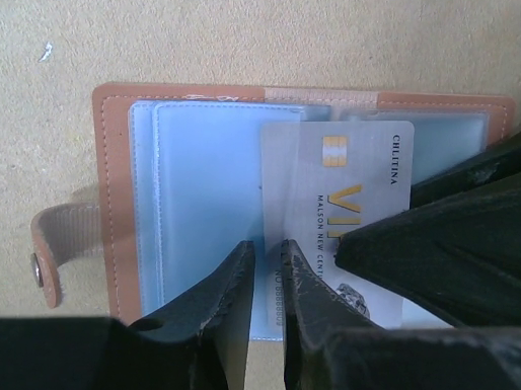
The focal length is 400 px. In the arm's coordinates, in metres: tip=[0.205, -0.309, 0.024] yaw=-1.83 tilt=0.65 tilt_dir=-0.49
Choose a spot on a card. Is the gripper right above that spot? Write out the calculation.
Card: pixel (335, 176)
Where the gripper would land: (266, 246)
Gap right in the image ≈ 0.025 m
Gap up in the image ≈ 0.027 m
Image right, in the arm's axes = (cos(yaw), sin(yaw)) = (cos(-1.83), sin(-1.83)) = (-0.256, -0.967)
Image up, in the arm's axes = (-sin(yaw), cos(yaw)) = (0.967, -0.256)
Move = gap right × image right + gap up × image up = 0.025 × (-0.256, -0.967) + 0.027 × (0.967, -0.256) = (0.020, -0.031) m
Target = tip + move = (0.205, -0.309) + (0.020, -0.031) = (0.225, -0.340) m
Distance to move = √(0.020² + (-0.031)²) = 0.037 m
Lined up (within 0.02 m)? 0.037 ≥ 0.02, so no
